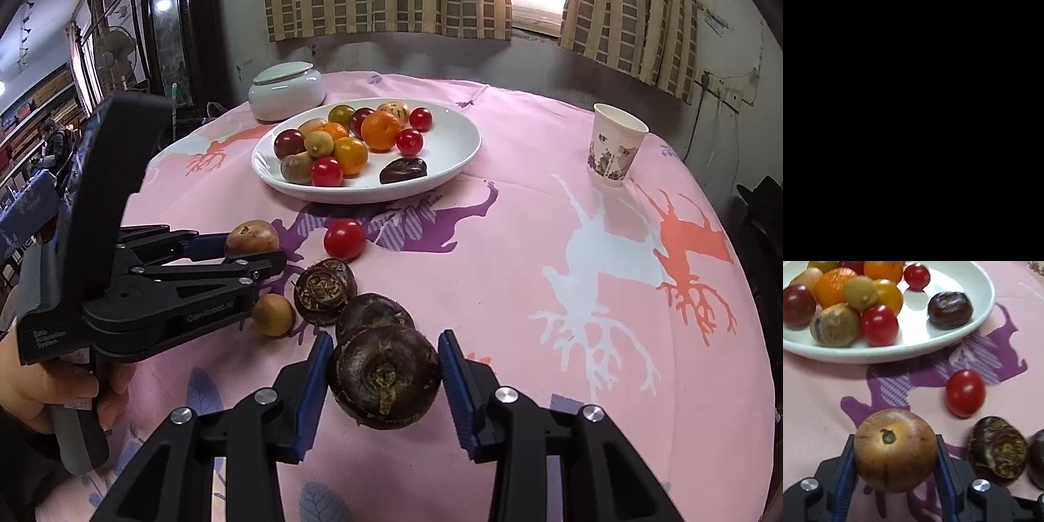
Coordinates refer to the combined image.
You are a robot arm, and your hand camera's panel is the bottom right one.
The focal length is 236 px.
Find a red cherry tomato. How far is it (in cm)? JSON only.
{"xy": [965, 393], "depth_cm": 14.4}
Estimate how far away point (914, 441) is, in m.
0.10
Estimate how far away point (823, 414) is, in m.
0.16
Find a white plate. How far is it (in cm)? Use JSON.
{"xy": [971, 328], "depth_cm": 16.5}
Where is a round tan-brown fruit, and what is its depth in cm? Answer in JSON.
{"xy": [896, 450], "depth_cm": 9.6}
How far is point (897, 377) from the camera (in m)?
0.18
